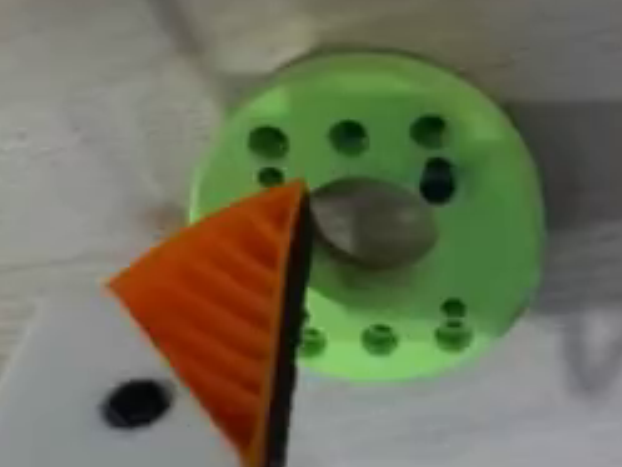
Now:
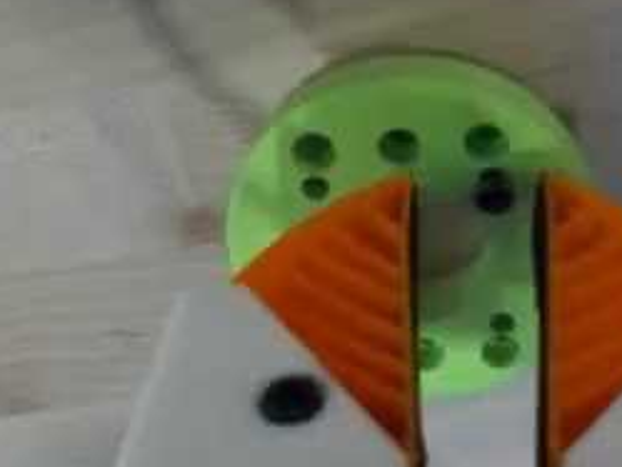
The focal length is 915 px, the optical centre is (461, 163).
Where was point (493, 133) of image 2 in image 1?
[439, 124]
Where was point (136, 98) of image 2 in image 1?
[104, 97]
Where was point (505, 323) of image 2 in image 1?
[457, 309]
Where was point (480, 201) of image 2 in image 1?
[424, 190]
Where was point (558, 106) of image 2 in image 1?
[500, 99]
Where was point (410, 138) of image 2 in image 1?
[360, 130]
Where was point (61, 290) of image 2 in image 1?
[34, 285]
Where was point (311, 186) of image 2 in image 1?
[267, 177]
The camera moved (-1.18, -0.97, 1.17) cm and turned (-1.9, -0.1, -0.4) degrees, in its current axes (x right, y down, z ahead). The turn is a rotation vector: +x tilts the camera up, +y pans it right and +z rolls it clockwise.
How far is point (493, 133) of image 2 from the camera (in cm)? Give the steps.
Same point in image 1: (439, 124)
Lens distortion: small
With the camera's turn undone = (439, 124) rotated by (1.9, 0.1, 0.4) degrees = (441, 93)
Disparity in x = 441 - 493 = -52 px
Pixels from centre = 441 - 461 = -20 px
Depth = (focal length * move right - pixels from centre * move ahead) / disparity = (915 * (-1.18) - (-20) * 1.17) / (-52) = (-1079.7 - (-23.4)) / (-52) = -1056.3 / (-52) = 20.3 cm
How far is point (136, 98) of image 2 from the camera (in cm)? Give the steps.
Same point in image 1: (104, 97)
Lens distortion: small
With the camera's turn undone = (104, 97) rotated by (1.9, 0.1, 0.4) degrees = (105, 64)
Disparity in y = 64 - 98 = -34 px
Pixels from centre = 64 - 163 = -99 px
Depth = (focal length * move down - pixels from centre * move ahead) / disparity = (915 * (-0.97) - (-99) * 1.17) / (-34) = (-887.55 - (-115.83)) / (-34) = -771.72 / (-34) = 22.7 cm
